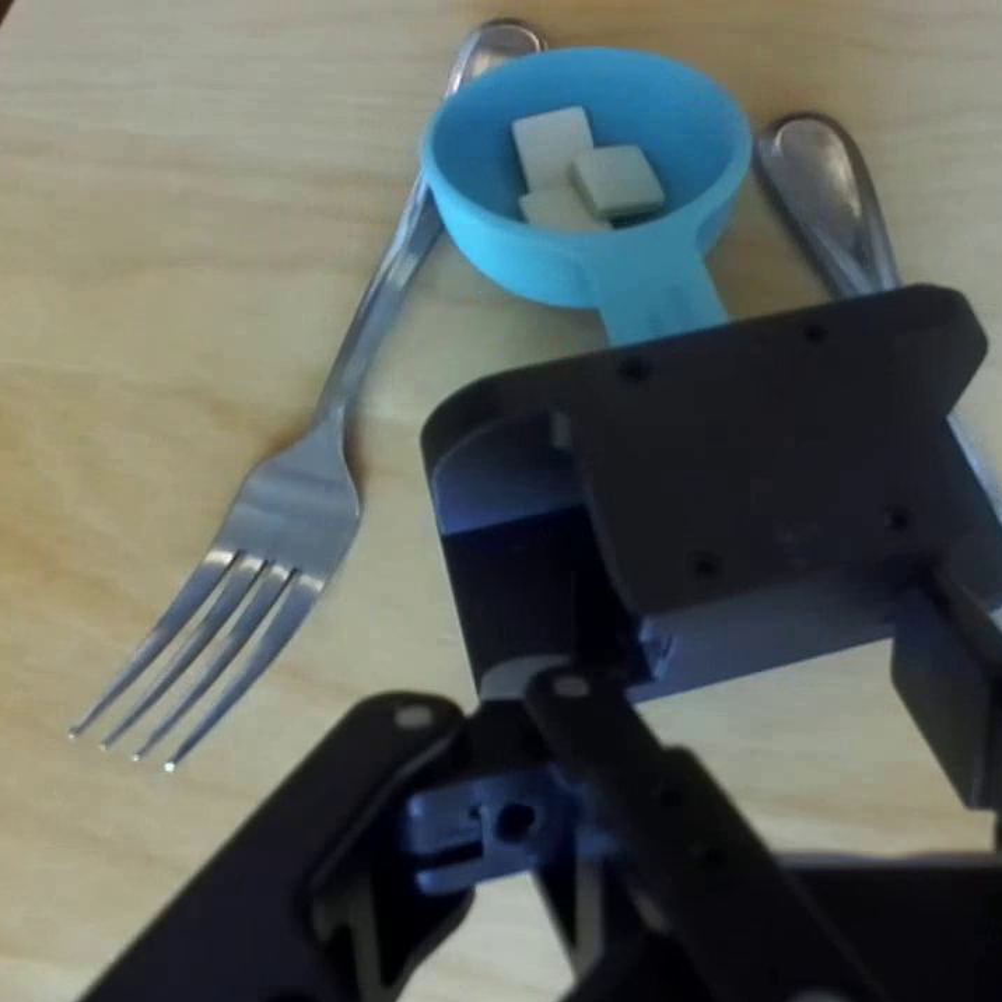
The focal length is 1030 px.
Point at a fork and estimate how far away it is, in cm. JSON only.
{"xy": [291, 512], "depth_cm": 21.7}
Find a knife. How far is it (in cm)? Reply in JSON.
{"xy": [837, 209], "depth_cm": 25.1}
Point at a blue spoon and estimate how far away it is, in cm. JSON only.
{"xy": [584, 266], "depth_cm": 19.7}
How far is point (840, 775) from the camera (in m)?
0.20
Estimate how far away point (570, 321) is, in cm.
24.2
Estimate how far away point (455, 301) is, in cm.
24.3
